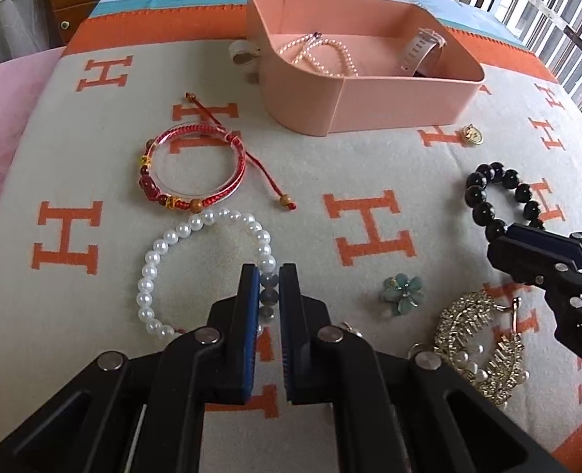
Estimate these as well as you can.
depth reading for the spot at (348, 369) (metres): 0.069
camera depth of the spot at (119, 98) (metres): 0.196
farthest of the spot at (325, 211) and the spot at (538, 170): spot at (538, 170)
